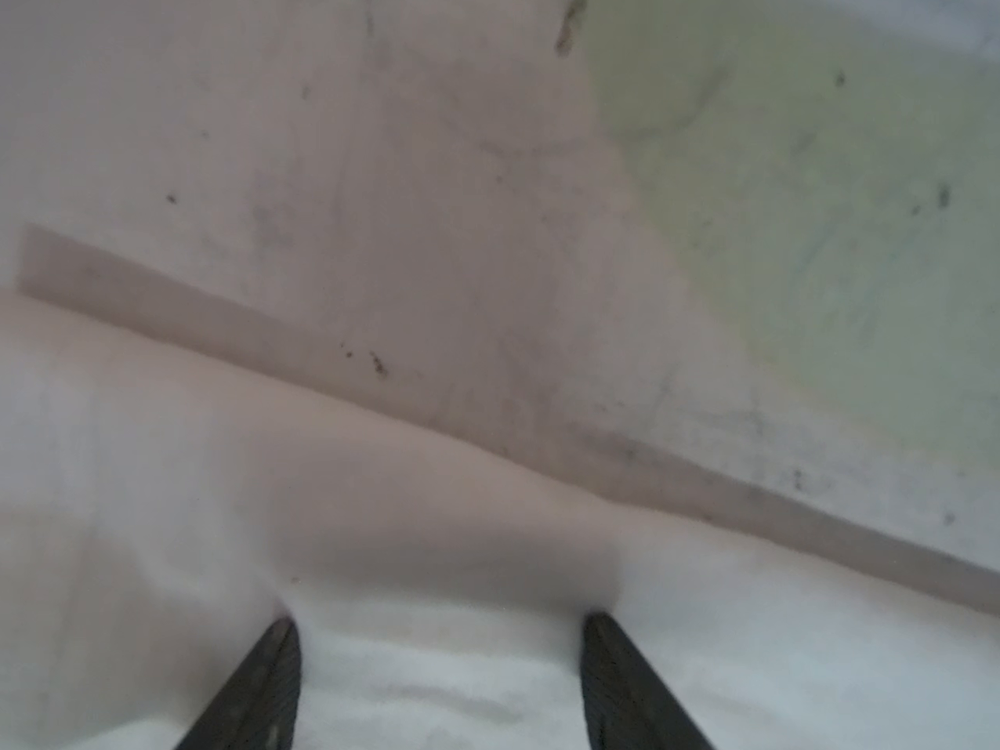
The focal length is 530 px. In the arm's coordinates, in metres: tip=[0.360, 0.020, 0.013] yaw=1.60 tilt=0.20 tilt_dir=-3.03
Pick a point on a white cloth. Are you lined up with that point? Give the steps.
White cloth: at (167, 497)
Where the gripper would land: (440, 652)
Gap right in the image ≈ -0.043 m
Gap up in the image ≈ 0.030 m
Image right, in the arm's axes = (cos(yaw), sin(yaw)) = (cos(1.60), sin(1.60)) = (-0.029, 1.000)
Image up, in the arm's axes = (-sin(yaw), cos(yaw)) = (-1.000, -0.029)
Move = gap right · image right + gap up · image up = -0.043 · (-0.029, 1.000) + 0.030 · (-1.000, -0.029) = (-0.029, -0.044) m
Target = tip + move = (0.360, 0.020) + (-0.029, -0.044) = (0.331, -0.024) m
Distance to move = √((-0.029)² + (-0.044)²) = 0.053 m
Lined up (within 0.02 m)? 0.053 ≥ 0.02, so no
